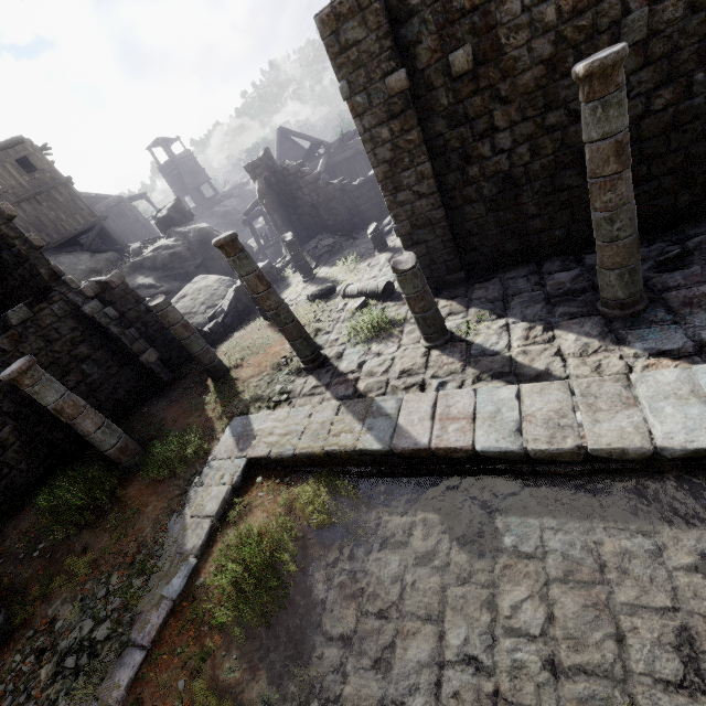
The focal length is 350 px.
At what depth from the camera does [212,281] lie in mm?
18938

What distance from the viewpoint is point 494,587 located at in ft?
13.9

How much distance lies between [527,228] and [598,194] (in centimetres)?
346

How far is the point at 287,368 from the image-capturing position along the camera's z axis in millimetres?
9992

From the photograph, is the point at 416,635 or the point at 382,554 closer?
the point at 416,635

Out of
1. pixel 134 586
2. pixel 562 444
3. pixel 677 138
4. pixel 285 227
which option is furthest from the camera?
pixel 285 227

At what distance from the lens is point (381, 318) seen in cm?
998

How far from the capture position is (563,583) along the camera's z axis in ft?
13.1

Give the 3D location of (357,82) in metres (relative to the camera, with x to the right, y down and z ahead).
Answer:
(0.10, -5.61, 7.32)

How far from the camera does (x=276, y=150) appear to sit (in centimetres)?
2711

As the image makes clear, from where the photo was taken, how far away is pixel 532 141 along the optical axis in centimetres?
748

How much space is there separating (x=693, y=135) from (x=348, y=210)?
48.8 ft

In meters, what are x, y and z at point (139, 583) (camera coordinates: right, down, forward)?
(-3.72, 4.01, 6.15)

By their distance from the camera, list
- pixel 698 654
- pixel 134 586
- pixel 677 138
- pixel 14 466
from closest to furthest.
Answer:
1. pixel 698 654
2. pixel 134 586
3. pixel 677 138
4. pixel 14 466

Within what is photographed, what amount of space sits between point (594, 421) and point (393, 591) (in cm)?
348

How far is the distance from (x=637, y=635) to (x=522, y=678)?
3.89 feet

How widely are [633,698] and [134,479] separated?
9.20 m

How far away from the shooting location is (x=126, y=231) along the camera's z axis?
39.1 m

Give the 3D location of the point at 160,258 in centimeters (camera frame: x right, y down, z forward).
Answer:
(-1203, -589, 2206)

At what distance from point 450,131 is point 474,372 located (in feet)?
17.4

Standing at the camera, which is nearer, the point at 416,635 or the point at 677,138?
the point at 416,635

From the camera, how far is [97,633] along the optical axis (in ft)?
18.5

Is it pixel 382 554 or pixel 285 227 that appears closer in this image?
pixel 382 554
